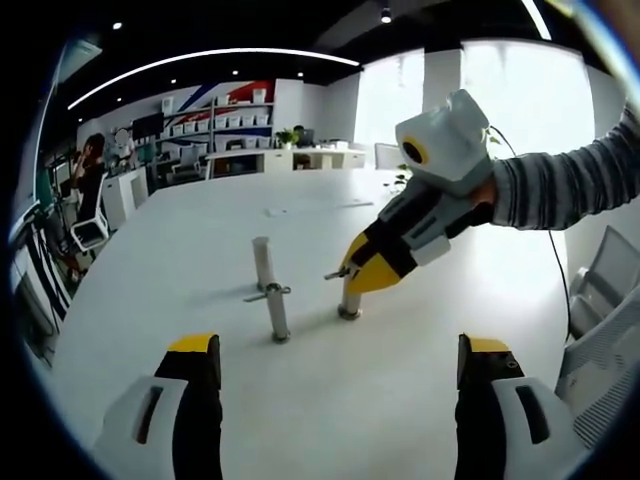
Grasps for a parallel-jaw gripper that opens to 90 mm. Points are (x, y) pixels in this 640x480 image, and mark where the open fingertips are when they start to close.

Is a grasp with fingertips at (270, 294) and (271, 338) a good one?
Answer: Yes

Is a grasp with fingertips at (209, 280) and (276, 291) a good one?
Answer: No

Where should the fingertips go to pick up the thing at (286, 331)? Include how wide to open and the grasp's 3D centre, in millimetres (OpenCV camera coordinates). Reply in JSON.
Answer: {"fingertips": [[233, 311], [307, 317]], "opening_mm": 67, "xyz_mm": [-56, 61, 170]}

